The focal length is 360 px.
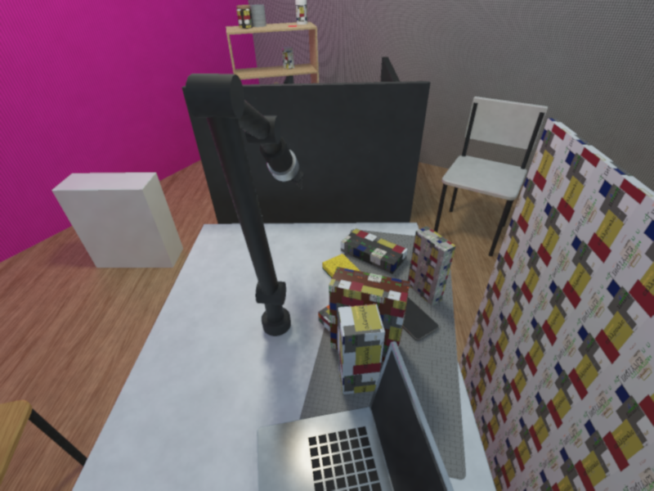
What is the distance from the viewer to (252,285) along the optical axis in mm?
1002

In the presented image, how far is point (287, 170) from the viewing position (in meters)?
0.856

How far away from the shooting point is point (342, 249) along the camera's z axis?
3.593 ft

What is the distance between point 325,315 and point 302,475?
1.105ft

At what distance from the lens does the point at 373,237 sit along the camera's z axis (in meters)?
1.095

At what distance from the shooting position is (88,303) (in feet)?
6.953

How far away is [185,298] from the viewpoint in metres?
0.970

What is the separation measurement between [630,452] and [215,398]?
2.782 ft

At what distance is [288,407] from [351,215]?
0.802 metres

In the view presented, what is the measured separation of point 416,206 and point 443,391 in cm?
222.8

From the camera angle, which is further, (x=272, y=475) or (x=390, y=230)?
(x=390, y=230)

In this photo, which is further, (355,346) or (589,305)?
(589,305)

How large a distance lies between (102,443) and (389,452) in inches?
21.27

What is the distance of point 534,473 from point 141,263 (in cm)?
228.5

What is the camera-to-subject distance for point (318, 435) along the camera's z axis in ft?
2.201

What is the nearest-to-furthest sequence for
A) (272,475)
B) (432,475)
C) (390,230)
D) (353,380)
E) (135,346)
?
(432,475)
(272,475)
(353,380)
(390,230)
(135,346)

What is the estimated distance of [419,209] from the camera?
2800mm

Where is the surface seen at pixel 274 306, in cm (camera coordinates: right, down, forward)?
(-12.0, 13.9, 81.7)

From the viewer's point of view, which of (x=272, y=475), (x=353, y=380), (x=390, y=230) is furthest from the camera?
(x=390, y=230)

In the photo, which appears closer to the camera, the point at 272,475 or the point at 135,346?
the point at 272,475

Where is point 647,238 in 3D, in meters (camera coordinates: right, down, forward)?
(0.606, -0.013, 0.676)

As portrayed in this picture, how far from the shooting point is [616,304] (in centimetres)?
75.2

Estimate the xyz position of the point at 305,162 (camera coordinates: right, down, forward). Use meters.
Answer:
(-0.075, -0.287, 1.238)
